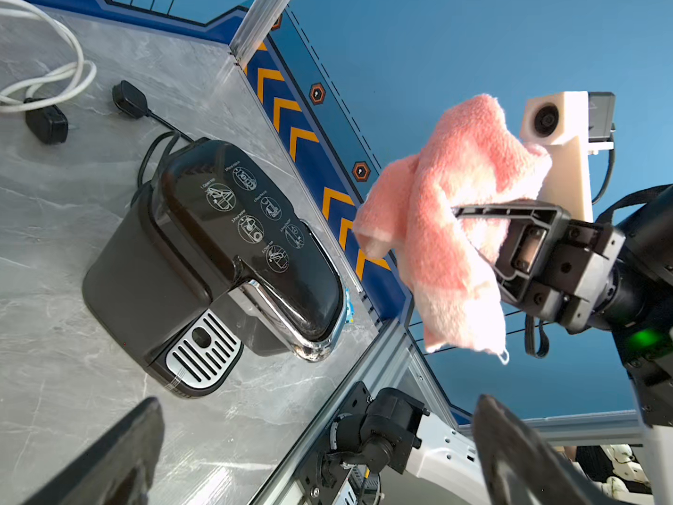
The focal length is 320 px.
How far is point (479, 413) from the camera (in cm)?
9.6
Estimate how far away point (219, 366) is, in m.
0.414
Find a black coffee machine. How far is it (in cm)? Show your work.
Pixel: (212, 274)
Opposite edges: (136, 199), (280, 352)
Span in pixels = √((280 - 136)² + (352 - 199)²) = 210 px
True span ≈ 17.4 cm
Distance = focal length · true span / span in pixels = 320 · 17.4 / 210 = 26.5 cm
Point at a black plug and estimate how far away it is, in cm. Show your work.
Pixel: (45, 121)
Opposite edges: (30, 130), (67, 121)
Span in pixels = √((67 - 30)² + (130 - 121)²) = 38 px
True span ≈ 4.6 cm
Distance = focal length · true span / span in pixels = 320 · 4.6 / 38 = 38.7 cm
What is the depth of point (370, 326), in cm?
68.5
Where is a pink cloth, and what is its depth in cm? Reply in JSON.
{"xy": [473, 166], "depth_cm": 18.2}
